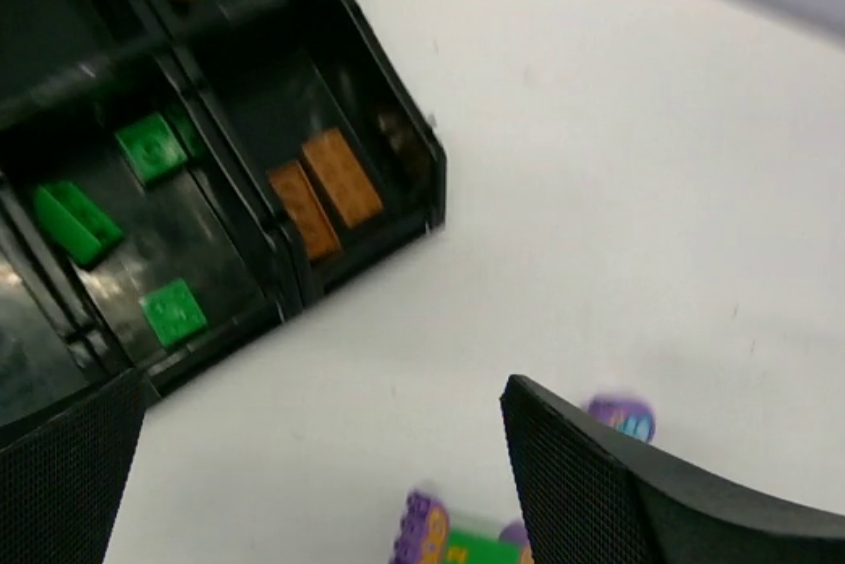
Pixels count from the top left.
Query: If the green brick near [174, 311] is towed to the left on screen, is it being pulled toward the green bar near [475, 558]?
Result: no
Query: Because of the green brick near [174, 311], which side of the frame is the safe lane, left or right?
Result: right
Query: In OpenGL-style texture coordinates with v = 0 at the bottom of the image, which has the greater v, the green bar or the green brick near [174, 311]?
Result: the green brick
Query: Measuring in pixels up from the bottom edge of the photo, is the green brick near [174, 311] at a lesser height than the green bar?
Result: no
